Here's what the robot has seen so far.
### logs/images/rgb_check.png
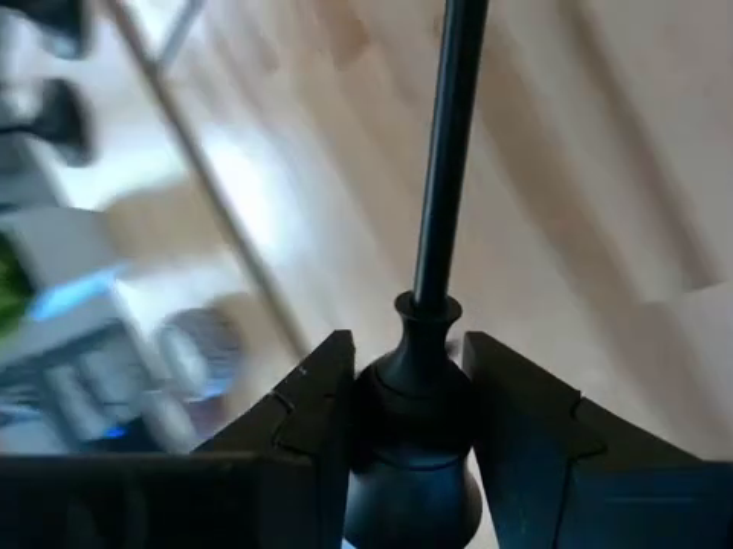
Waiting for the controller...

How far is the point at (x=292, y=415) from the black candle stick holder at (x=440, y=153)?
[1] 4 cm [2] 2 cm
1
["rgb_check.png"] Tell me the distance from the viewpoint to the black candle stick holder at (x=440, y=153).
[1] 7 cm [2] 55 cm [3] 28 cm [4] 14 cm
1
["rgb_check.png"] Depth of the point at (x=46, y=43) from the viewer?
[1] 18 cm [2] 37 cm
2
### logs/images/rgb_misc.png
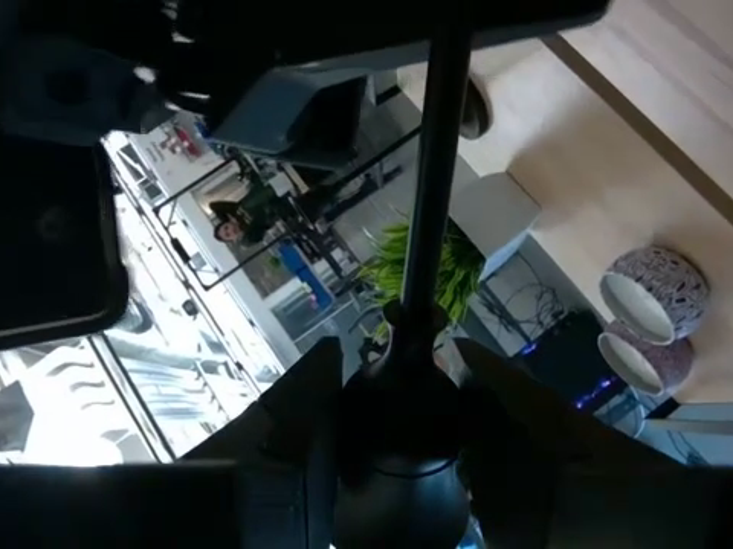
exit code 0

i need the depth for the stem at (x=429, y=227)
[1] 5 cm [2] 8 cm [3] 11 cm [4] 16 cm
2
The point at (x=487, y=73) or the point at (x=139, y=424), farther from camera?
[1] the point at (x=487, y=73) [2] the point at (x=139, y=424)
2
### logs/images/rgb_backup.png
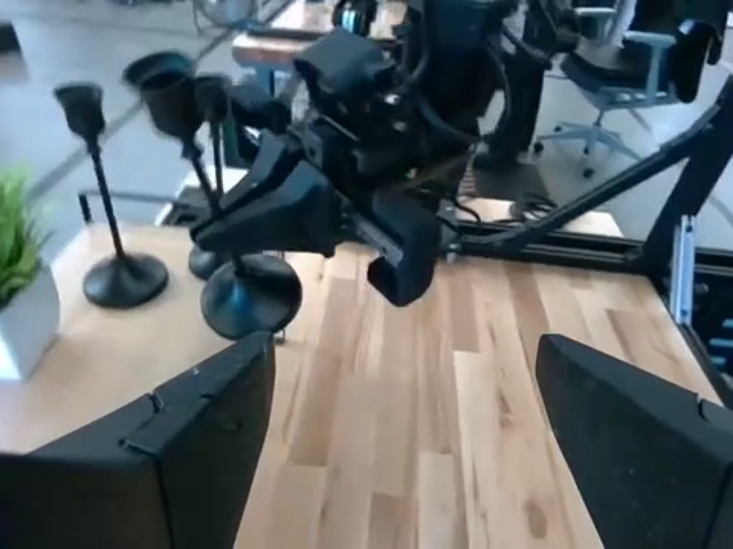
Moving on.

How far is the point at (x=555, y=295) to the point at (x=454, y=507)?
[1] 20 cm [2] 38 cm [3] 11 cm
2
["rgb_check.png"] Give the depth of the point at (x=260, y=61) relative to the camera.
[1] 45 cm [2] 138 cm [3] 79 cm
1
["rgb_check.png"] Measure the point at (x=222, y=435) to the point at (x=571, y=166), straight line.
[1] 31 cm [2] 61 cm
1
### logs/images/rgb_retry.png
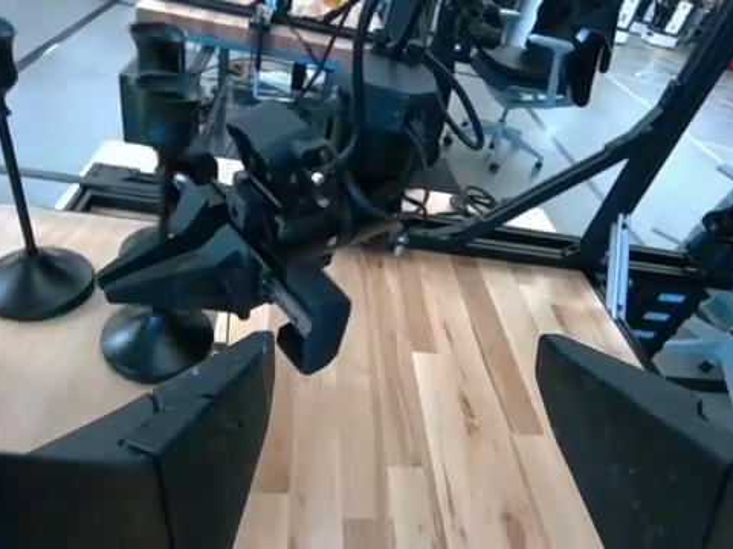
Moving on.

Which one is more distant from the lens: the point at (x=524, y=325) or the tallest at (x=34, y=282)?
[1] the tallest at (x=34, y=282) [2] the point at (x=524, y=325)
2
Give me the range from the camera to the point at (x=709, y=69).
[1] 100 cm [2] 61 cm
2
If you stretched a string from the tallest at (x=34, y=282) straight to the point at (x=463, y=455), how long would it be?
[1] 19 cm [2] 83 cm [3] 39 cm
3
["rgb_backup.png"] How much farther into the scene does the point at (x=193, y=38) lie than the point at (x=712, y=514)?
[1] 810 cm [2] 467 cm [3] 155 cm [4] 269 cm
2
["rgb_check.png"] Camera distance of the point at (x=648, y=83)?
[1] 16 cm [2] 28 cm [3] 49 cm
2
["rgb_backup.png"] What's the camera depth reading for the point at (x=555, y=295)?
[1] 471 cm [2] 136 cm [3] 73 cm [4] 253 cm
3
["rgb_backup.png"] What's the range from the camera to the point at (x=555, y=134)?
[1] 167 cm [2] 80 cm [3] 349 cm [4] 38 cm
3
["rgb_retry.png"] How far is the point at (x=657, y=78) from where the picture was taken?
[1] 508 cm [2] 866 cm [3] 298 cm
1
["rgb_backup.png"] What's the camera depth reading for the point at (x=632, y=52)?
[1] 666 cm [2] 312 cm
2
